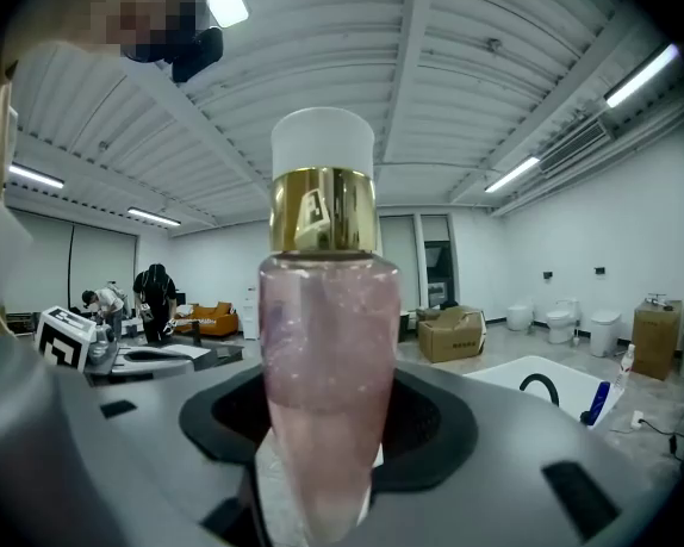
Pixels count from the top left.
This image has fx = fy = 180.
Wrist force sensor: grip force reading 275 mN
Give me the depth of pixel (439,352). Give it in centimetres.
About 219 centimetres.
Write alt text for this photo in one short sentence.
A pink cosmetic bottle with a white cap stands close to the camera in a bright room with toilets and cardboard boxes behind it.
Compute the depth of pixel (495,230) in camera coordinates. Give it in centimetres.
About 352 centimetres.
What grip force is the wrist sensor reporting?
275 mN
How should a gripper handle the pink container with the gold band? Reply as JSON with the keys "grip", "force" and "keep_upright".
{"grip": "around the body from both sides", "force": "gentle but firm", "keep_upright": true}
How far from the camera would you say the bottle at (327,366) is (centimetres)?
About 7 centimetres.
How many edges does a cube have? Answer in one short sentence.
A cube has 12 edges.
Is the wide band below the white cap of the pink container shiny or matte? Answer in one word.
Shiny
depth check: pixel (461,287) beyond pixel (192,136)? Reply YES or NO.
YES.
